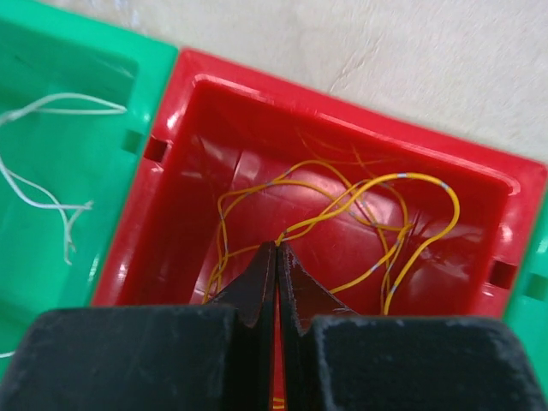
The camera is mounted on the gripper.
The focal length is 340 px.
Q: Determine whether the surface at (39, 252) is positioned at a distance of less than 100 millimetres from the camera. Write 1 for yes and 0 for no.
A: 0
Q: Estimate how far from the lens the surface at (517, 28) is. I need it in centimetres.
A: 17.3 centimetres
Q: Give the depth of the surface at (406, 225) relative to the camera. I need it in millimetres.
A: 173 millimetres
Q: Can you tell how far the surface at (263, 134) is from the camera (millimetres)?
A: 141 millimetres
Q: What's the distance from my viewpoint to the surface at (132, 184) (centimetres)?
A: 10.8 centimetres
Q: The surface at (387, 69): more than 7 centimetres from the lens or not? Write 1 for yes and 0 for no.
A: 1
